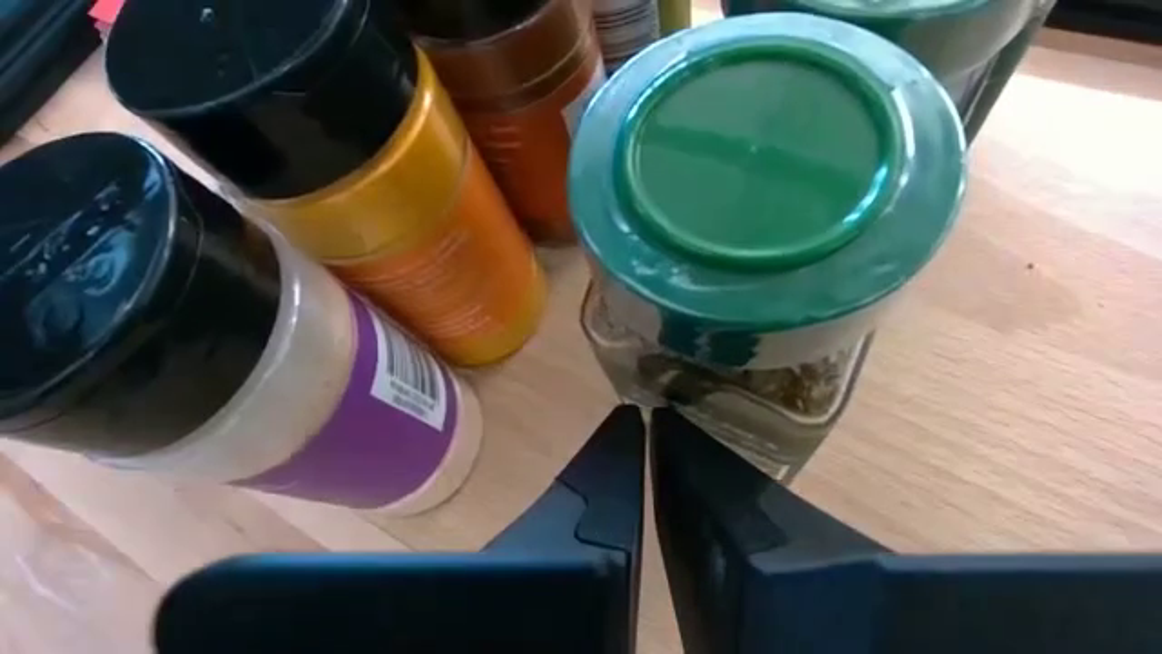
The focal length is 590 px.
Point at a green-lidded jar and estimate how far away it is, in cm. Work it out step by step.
Position in the image: (768, 157)
Endpoints: (584, 118), (892, 299)
Size in the image = sqrt((892 - 584)^2 + (299 - 118)^2) = 357 px
Real size ≈ 4.1 cm
Depth = focal length * real size / size in the image = 590 * 4.1 / 357 = 6.8 cm
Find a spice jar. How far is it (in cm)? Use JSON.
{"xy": [293, 91], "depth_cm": 8.6}
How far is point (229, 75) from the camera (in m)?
0.085
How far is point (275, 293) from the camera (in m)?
0.093
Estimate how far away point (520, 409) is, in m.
0.176
